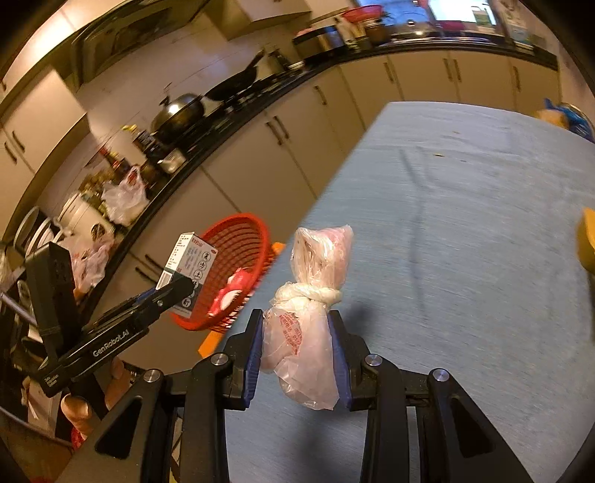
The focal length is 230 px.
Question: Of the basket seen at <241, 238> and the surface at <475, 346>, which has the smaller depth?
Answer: the surface at <475, 346>

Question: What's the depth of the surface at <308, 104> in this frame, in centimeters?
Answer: 100.6 centimetres

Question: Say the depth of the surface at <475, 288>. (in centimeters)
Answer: 15.1 centimetres

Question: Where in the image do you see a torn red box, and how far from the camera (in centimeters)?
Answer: not found

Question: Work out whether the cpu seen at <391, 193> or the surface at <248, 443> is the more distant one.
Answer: not in the image

